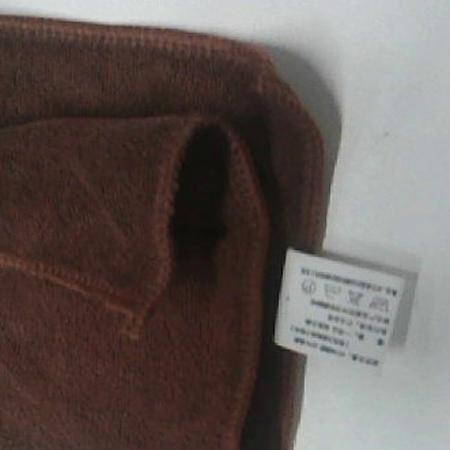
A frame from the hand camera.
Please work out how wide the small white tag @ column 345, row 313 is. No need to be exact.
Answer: roughly 3cm
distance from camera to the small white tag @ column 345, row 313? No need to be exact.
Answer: Depth: 17cm.
